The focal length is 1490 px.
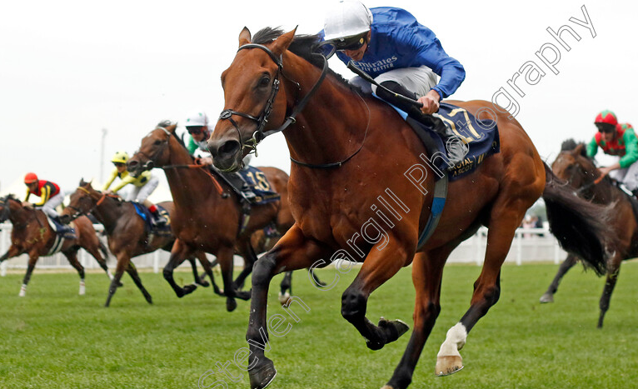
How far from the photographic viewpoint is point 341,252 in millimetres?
7961

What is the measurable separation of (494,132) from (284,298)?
39.0ft

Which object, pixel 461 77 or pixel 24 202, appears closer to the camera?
pixel 461 77

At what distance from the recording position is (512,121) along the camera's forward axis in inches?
412

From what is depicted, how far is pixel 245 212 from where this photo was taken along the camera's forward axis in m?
19.0

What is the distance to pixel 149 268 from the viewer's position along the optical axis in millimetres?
42794

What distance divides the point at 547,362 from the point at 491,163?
3562 mm

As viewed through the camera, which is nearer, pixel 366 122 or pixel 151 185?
pixel 366 122

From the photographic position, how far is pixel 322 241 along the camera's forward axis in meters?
7.68

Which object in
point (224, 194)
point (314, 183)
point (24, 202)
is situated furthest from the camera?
point (24, 202)

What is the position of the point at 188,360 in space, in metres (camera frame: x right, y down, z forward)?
(-1.08, 1.38, 12.38)

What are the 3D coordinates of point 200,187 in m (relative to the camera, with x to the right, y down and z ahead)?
(-1.44, -0.08, 18.03)

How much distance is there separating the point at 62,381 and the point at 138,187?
15.7 metres

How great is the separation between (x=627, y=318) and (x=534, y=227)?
1583 inches

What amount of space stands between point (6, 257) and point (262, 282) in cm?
2098

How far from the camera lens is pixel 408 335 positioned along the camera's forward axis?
17.9 metres

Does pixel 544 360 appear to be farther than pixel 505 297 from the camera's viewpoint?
No

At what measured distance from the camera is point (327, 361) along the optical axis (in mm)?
12432

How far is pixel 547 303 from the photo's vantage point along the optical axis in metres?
23.7

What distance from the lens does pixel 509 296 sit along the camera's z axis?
86.0ft

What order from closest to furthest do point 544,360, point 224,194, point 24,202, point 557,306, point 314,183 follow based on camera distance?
point 314,183 < point 544,360 < point 224,194 < point 557,306 < point 24,202

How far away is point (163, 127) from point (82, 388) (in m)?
9.87

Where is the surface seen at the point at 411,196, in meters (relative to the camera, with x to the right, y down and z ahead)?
(0.49, 0.01, 7.82)
